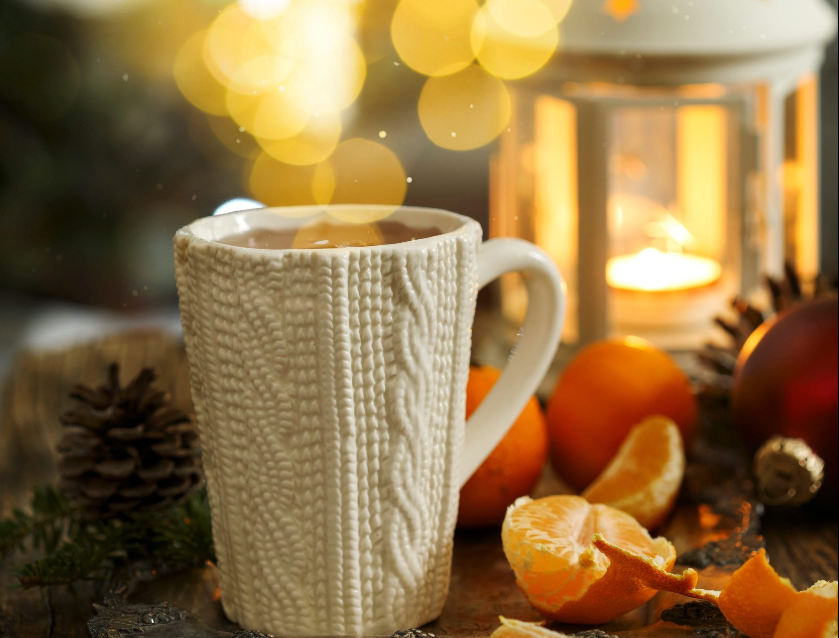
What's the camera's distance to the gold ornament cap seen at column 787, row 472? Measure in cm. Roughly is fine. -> 39 cm
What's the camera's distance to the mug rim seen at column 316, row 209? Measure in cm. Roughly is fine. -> 37 cm
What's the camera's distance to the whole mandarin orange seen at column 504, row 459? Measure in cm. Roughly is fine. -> 40 cm
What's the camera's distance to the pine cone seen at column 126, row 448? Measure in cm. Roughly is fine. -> 39 cm
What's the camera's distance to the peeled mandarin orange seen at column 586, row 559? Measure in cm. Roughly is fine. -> 32 cm
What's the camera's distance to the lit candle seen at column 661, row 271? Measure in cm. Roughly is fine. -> 52 cm
